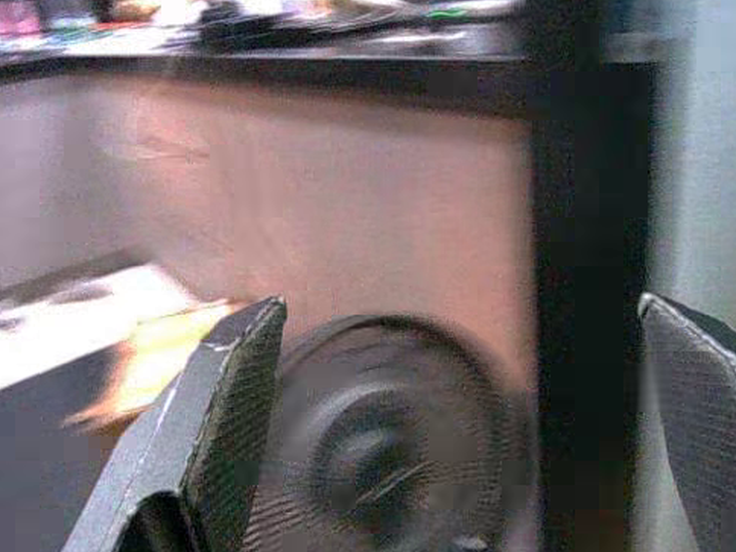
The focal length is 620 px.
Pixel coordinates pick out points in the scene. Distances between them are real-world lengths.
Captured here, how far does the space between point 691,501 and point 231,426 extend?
0.068m

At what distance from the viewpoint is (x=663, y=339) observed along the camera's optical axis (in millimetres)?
102

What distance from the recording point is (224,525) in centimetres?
8.1

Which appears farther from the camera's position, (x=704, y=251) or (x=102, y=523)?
(x=704, y=251)

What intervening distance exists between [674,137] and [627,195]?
6.0cm

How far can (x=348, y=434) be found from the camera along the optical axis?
627 millimetres

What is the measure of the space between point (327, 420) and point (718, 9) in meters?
0.487

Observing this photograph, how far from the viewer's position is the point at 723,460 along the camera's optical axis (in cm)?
8.3

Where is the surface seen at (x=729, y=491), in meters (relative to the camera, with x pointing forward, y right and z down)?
(0.081, 0.047, 0.028)

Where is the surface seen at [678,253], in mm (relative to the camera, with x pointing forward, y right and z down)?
(518, 263, -19)

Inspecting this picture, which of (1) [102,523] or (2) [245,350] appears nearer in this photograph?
(1) [102,523]

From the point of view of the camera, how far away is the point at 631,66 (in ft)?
1.573

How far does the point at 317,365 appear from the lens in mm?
613

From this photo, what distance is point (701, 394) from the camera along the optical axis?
3.44 inches

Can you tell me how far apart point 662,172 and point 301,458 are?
1.360 ft

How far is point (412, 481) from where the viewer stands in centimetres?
64.9

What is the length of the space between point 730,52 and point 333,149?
0.569 m

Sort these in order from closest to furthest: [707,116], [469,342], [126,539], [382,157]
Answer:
[126,539], [707,116], [469,342], [382,157]

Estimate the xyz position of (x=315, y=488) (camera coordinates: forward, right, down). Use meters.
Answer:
(0.615, -0.050, 0.205)

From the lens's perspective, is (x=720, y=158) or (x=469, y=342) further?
(x=469, y=342)

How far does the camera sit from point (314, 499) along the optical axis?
61.4 cm

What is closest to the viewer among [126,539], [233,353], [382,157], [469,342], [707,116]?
[126,539]

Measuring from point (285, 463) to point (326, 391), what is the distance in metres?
0.076
